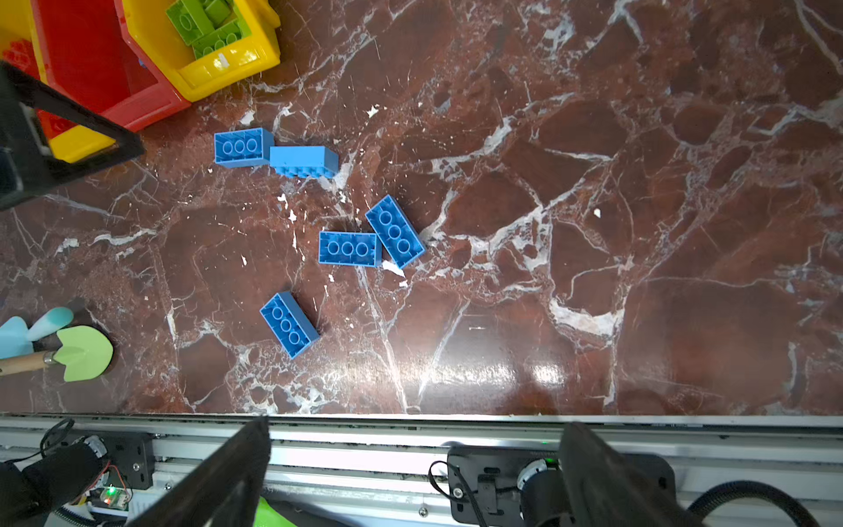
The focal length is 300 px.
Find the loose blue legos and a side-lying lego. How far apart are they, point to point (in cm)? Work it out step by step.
Loose blue legos: pixel (348, 249), depth ≈ 31.3 cm
Side-lying lego: pixel (303, 159), depth ≈ 30.4 cm
Gap across the image ≈ 9.6 cm
Depth gap = 31.3 - 30.4 = 0.9 cm
Distance = sqrt(gap across the image^2 + depth gap^2) = sqrt(9.6^2 + 0.9^2) = 9.6 cm
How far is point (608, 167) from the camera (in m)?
0.269
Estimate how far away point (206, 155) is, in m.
0.368
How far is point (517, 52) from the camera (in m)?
0.282
